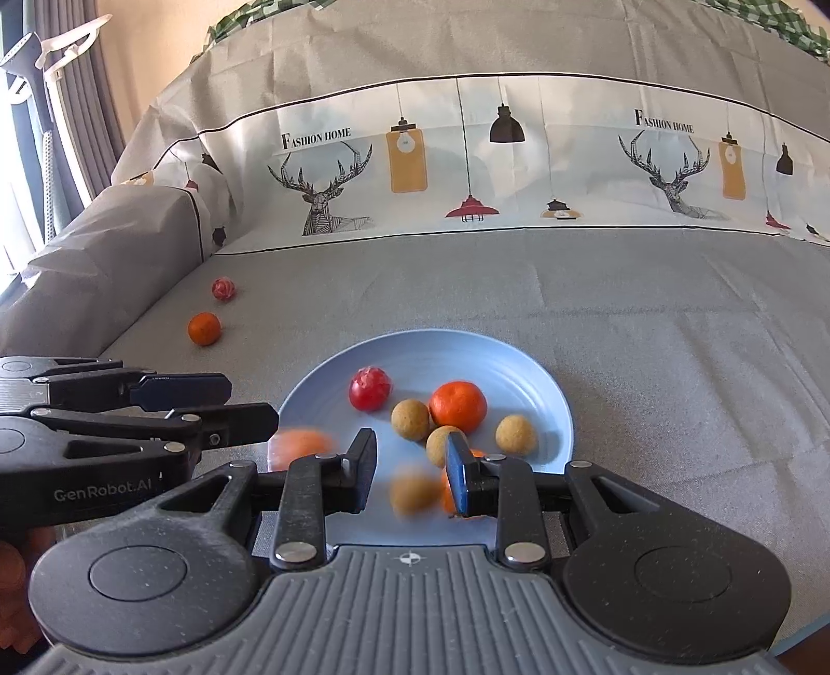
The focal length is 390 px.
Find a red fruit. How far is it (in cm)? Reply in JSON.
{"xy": [370, 388], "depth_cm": 28.0}
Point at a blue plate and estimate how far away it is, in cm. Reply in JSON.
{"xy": [419, 359], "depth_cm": 31.5}
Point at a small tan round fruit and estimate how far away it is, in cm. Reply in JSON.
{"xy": [514, 432], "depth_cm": 23.0}
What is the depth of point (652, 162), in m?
0.514
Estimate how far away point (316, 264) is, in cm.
51.4
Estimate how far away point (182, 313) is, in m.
0.452
